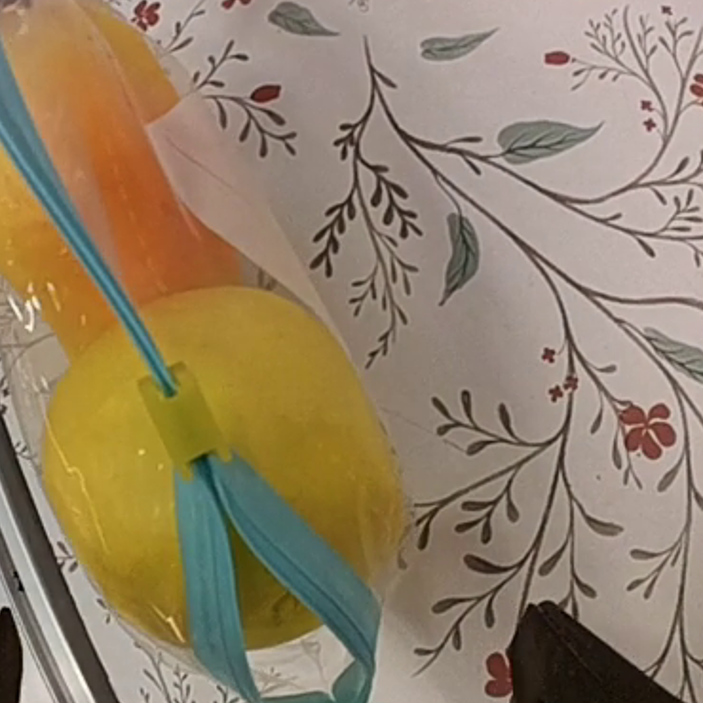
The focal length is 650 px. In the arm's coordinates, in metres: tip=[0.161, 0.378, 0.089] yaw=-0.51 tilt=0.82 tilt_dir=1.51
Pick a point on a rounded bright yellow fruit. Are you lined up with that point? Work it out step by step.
Rounded bright yellow fruit: at (278, 379)
Spot straight below the gripper: (296, 633)
Error right in the picture: about 0.000 m
Error up in the picture: about 0.045 m
Picture right, in the arm's axes = (cos(yaw), sin(yaw)) = (cos(-0.51), sin(-0.51)) = (0.873, -0.488)
Picture up, in the arm's axes = (-sin(yaw), cos(yaw)) = (0.488, 0.873)
Move = error right * picture right + error up * picture up = 0.000 * (0.873, -0.488) + 0.045 * (0.488, 0.873) = (0.022, 0.039) m
New position = tip + move = (0.161, 0.378) + (0.022, 0.039) = (0.183, 0.417) m
Length of the move = sqrt(0.022^2 + 0.039^2) = 0.045 m
Lined up (within 0.02 m)? 0.045 >= 0.02, so no
